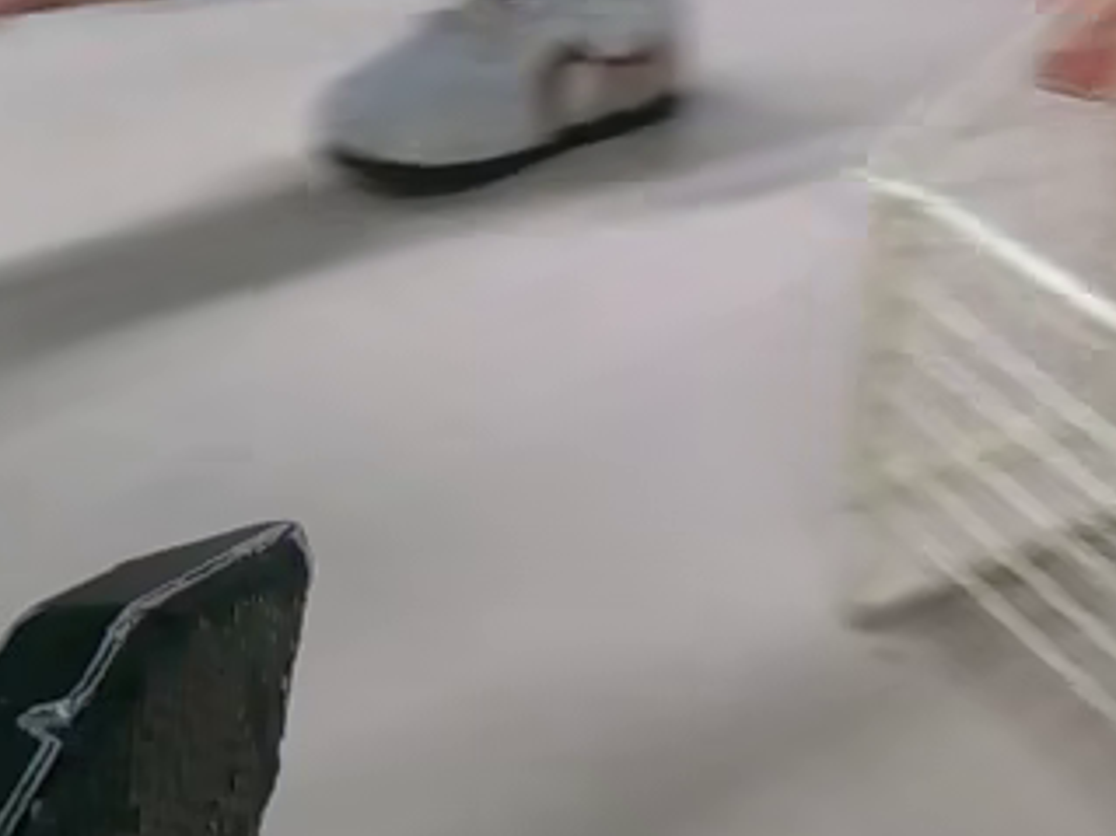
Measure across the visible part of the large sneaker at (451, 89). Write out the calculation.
Physical size ≈ 13.1 cm
Endpoints: (326, 135), (674, 8)
Size in pixels = √((674 - 326)² + (135 - 8)²) = 370 px
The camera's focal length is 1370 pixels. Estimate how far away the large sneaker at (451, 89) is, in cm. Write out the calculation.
Depth = focal length · physical size / size in pixels = 1370 · 13.1 / 370 = 48.5 cm
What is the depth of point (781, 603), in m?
0.303
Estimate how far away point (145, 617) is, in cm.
7.4
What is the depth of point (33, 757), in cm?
6.4
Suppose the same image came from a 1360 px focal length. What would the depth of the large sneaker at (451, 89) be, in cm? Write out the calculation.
Depth = focal length · physical size / size in pixels = 1360 · 13.1 / 370 = 48.2 cm
